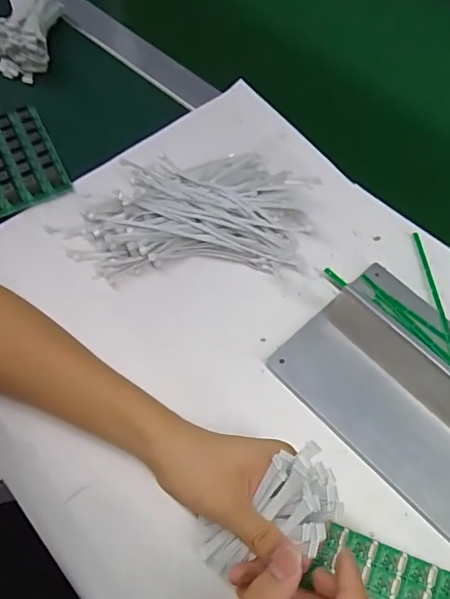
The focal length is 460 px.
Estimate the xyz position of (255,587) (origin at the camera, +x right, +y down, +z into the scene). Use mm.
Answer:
(17, 154, 218)

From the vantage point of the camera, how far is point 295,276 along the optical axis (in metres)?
0.42

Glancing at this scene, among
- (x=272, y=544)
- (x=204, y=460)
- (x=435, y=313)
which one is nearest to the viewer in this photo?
(x=272, y=544)

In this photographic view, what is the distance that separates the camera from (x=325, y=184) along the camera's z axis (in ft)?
1.53

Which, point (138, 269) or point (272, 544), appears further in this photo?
point (138, 269)

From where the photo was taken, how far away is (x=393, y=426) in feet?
1.13

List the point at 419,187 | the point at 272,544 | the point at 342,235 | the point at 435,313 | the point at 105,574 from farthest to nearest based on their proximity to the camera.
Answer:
the point at 419,187 > the point at 342,235 > the point at 435,313 > the point at 105,574 > the point at 272,544

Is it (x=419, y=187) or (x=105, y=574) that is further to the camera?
(x=419, y=187)

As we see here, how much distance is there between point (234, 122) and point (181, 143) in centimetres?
6.1

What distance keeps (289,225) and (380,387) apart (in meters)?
0.17

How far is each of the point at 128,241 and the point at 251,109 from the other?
0.20 metres

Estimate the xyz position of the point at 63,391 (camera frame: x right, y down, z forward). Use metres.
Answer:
(-0.115, 0.070, 0.326)

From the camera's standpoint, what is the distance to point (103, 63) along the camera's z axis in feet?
1.85

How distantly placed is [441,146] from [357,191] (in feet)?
1.15

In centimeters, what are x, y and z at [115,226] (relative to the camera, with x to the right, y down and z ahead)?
(-9.5, -5.7, 42.5)

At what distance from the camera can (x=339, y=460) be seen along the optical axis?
0.34m

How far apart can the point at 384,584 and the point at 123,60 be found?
1.863 ft

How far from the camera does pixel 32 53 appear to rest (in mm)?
531

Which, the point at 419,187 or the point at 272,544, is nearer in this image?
the point at 272,544

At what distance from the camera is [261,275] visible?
42.1 cm

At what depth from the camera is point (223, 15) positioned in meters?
0.71

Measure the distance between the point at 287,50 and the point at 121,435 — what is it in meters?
0.59

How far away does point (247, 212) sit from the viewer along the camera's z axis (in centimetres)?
43.3
